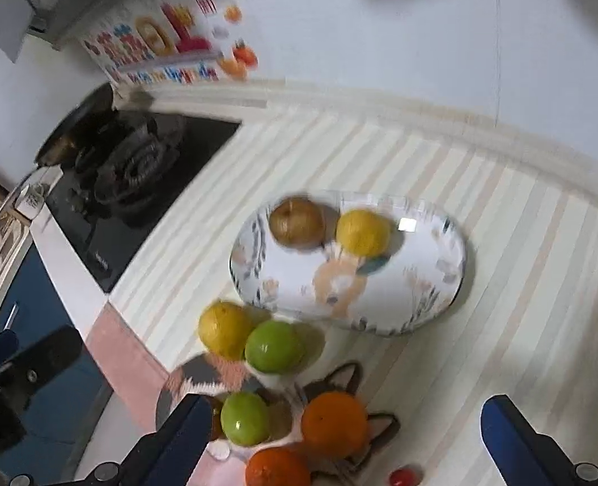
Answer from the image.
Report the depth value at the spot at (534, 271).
~31.6 cm
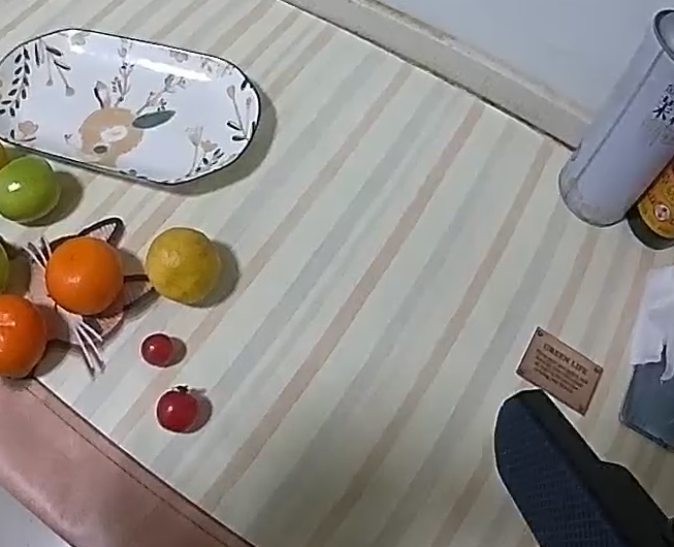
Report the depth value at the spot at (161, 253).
~47.0 cm
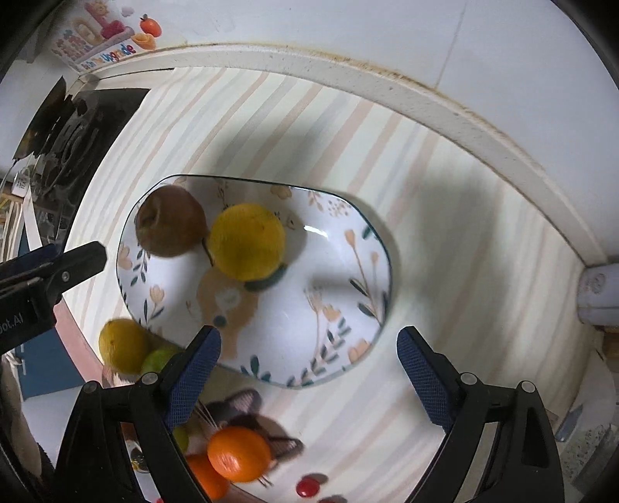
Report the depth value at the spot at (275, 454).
~18.7 cm
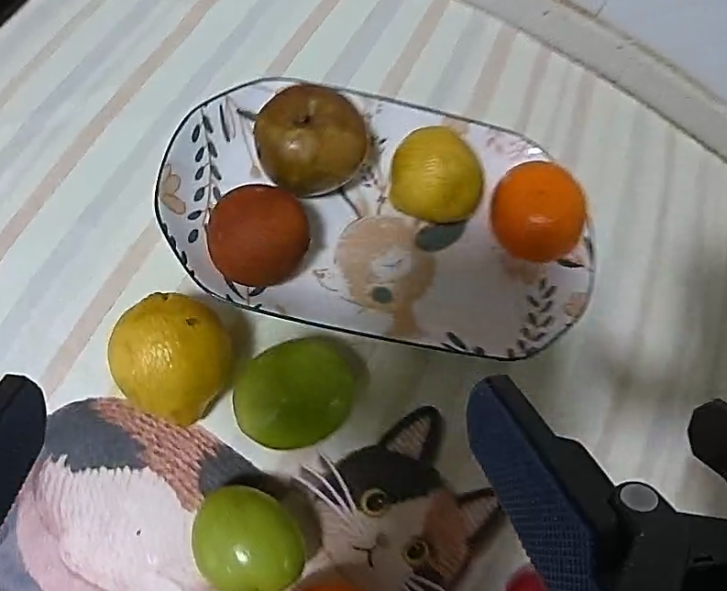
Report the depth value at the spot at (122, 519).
~27.1 cm
